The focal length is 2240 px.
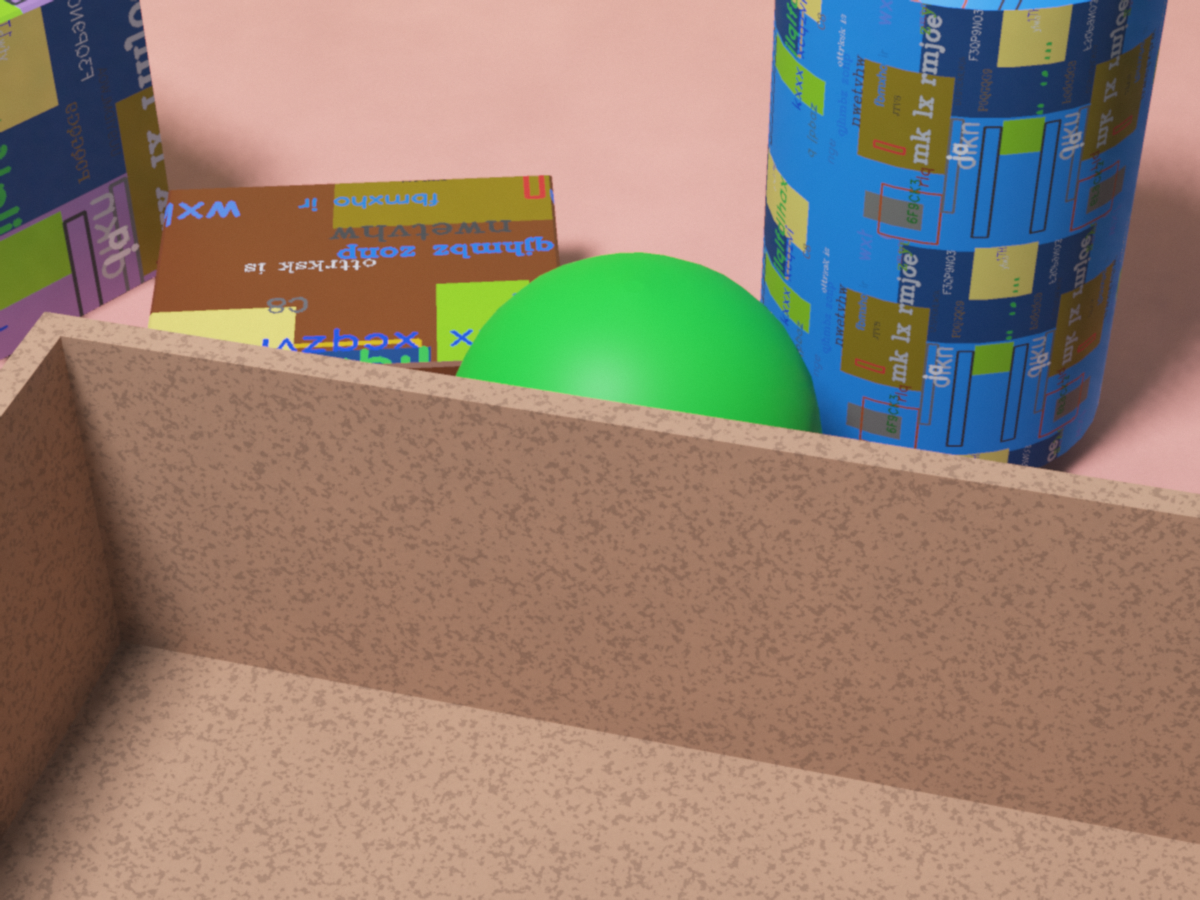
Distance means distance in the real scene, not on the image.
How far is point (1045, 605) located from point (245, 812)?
14.2 cm

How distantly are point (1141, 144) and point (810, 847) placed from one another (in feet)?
0.493

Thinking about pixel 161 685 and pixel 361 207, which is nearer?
pixel 161 685

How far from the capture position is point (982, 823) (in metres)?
0.388

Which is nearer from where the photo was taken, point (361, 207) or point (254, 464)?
point (254, 464)

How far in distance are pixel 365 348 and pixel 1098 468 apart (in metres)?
0.154

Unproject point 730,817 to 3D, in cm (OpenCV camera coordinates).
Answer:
(2.3, 6.4, 39.0)

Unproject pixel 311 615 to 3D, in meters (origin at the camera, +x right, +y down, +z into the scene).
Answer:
(-0.052, 0.030, 0.406)

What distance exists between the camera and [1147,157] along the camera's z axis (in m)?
0.561

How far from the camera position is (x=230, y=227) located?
489 millimetres

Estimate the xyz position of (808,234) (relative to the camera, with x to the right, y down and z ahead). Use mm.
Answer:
(40, -42, 433)

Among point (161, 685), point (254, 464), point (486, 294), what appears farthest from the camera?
point (486, 294)

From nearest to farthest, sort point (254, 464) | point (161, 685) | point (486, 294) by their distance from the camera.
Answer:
point (254, 464)
point (161, 685)
point (486, 294)

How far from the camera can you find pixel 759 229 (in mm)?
537

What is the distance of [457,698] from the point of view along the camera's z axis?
16.14 inches

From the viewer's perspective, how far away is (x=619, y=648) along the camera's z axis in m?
0.391

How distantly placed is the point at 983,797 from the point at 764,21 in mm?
288

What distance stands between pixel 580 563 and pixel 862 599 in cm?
4.8

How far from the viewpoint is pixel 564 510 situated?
1.226 ft

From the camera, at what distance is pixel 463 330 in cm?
45.9

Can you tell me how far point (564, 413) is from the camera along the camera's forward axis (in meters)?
0.361

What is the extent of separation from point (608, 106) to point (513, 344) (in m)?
0.199
